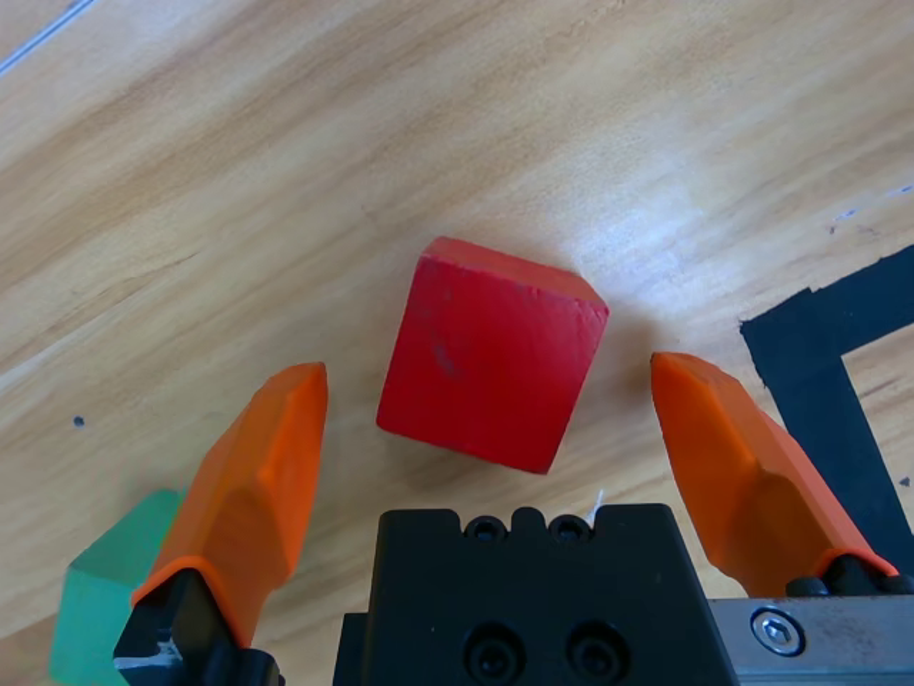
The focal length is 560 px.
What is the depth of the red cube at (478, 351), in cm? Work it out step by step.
True span ≈ 3.9 cm
Edge pixels: (400, 328), (582, 382)
Span in pixels = sqrt((582 - 400)^2 + (382 - 328)^2) = 190 px
Depth = focal length * true span / span in pixels = 560 * 3.9 / 190 = 11.5 cm
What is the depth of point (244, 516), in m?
0.10
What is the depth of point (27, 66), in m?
0.15
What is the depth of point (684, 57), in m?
0.13
